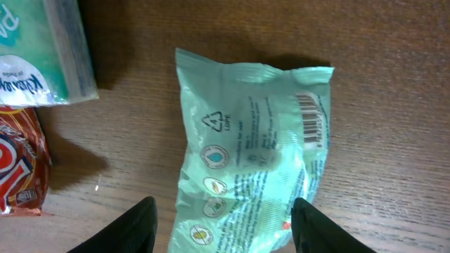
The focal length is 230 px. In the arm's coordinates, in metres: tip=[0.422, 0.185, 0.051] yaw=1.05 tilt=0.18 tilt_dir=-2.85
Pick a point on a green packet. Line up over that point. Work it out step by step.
Green packet: at (255, 105)
Where the gripper would land: (227, 187)
Gap right in the picture ≈ 0.012 m
Gap up in the picture ≈ 0.040 m
Picture right, in the arm's axes = (cos(yaw), sin(yaw)) = (cos(1.05), sin(1.05)) = (0.498, 0.867)
Picture up, in the arm's axes = (-sin(yaw), cos(yaw)) = (-0.867, 0.498)
Move = gap right × picture right + gap up × picture up = 0.012 × (0.498, 0.867) + 0.040 × (-0.867, 0.498) = (-0.029, 0.030) m
Target = tip + move = (0.422, 0.185) + (-0.029, 0.030) = (0.393, 0.215) m
Length of the move = √((-0.029)² + 0.030²) = 0.042 m
Lined up to begin with (within 0.02 m)? 0.042 ≥ 0.02, so no
